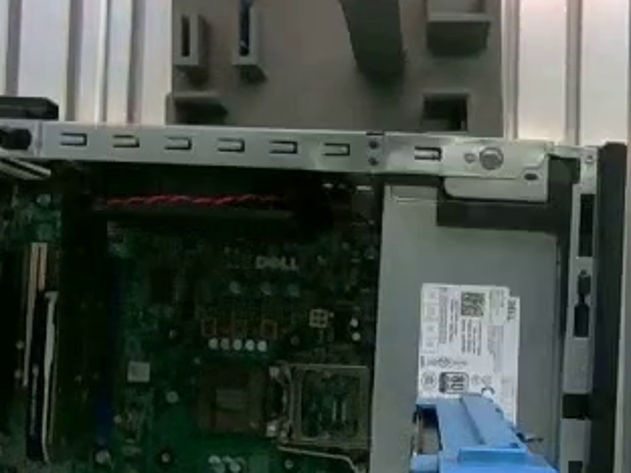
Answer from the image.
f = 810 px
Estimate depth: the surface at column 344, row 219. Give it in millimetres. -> 461 millimetres.
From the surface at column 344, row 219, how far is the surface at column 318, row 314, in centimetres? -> ~6 centimetres
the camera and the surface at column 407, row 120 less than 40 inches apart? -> yes
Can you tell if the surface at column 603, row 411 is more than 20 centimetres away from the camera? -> yes
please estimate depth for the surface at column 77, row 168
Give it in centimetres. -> Approximately 38 centimetres.
